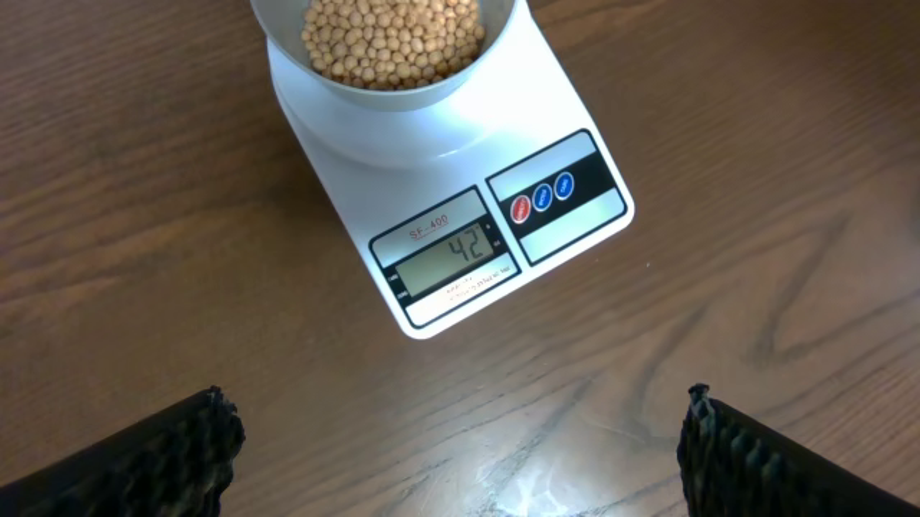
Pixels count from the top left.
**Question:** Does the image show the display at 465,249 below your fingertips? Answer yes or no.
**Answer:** no

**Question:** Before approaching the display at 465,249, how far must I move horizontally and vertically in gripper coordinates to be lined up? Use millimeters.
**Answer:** 1 millimeter right; 36 millimeters down

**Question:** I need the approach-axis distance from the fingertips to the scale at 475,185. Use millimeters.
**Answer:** 179 millimeters

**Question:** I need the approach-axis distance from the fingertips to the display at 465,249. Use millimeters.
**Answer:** 163 millimeters

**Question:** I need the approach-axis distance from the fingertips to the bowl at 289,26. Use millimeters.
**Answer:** 176 millimeters

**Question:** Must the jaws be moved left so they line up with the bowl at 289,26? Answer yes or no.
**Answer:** yes

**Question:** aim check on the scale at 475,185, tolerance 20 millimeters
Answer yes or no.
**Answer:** yes

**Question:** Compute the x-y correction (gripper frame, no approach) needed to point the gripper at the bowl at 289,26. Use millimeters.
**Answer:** 83 millimeters left, then 75 millimeters up

